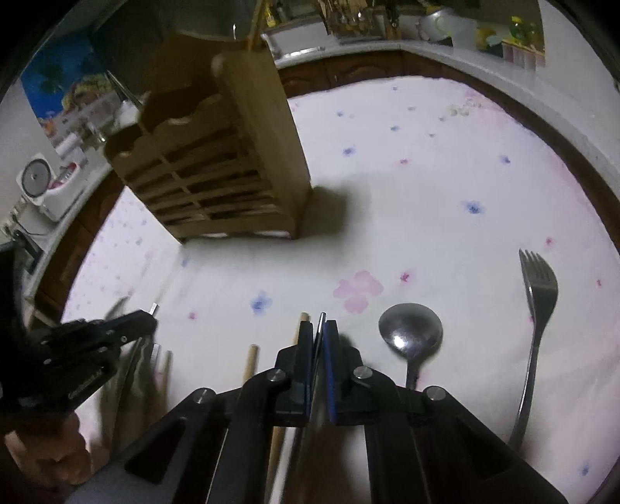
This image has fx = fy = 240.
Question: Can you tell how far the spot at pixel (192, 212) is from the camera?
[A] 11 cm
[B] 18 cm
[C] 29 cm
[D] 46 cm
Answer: B

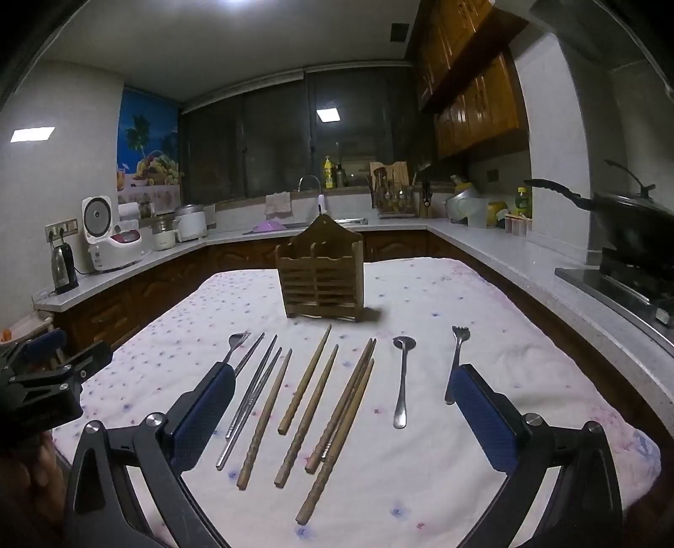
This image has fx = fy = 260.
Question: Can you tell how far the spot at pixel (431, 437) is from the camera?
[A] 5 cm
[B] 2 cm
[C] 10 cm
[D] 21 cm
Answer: D

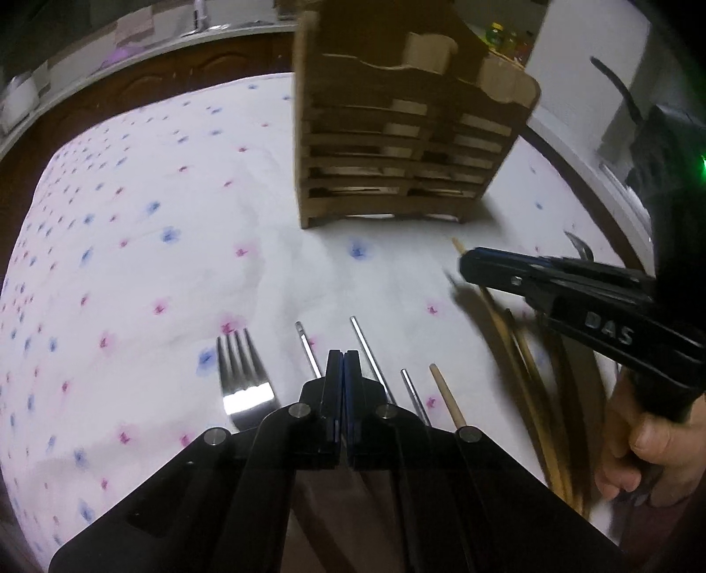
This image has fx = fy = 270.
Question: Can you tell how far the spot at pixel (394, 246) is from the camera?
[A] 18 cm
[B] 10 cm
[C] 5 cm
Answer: A

